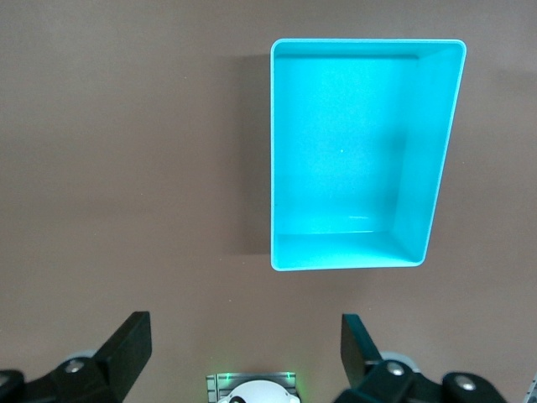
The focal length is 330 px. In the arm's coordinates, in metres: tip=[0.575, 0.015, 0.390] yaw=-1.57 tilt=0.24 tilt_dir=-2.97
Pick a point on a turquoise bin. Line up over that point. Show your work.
Turquoise bin: at (362, 112)
Going straight down, the gripper lands at: (251, 157)
Error right in the picture ≈ 0.179 m
Error up in the picture ≈ 0.069 m
Picture right, in the arm's axes = (cos(yaw), sin(yaw)) = (cos(-1.57), sin(-1.57)) = (0.001, -1.000)
Picture up, in the arm's axes = (-sin(yaw), cos(yaw)) = (1.000, 0.001)
Move = error right · picture right + error up · picture up = 0.179 · (0.001, -1.000) + 0.069 · (1.000, 0.001) = (0.069, -0.179) m
New position = tip + move = (0.575, 0.015) + (0.069, -0.179) = (0.644, -0.164) m
Distance to move = √(0.069² + (-0.179)²) = 0.192 m
Lined up before the move (within 0.02 m)? 0.192 ≥ 0.02, so no
